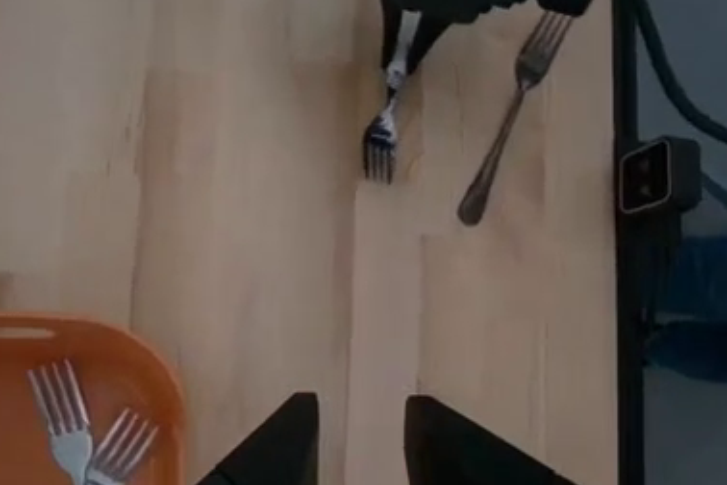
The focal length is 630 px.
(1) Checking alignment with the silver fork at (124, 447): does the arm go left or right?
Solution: Left
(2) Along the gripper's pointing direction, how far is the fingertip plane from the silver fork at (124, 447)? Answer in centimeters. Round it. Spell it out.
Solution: Twenty-two centimetres
